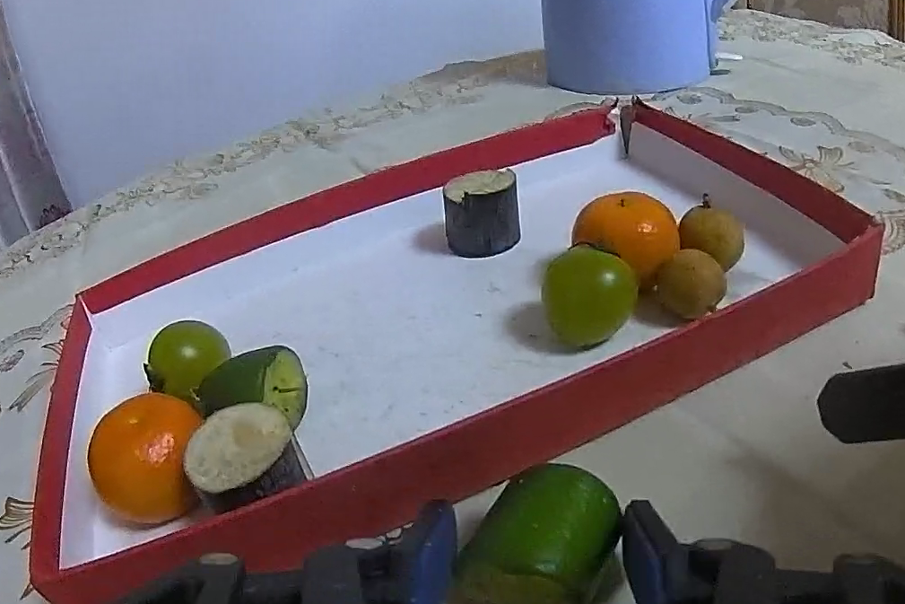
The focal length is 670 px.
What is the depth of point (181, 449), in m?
0.180
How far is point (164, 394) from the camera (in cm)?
19.2
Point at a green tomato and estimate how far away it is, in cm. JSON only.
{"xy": [587, 292], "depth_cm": 22.6}
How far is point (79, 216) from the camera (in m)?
0.452
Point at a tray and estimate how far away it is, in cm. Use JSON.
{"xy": [443, 385], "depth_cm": 23.0}
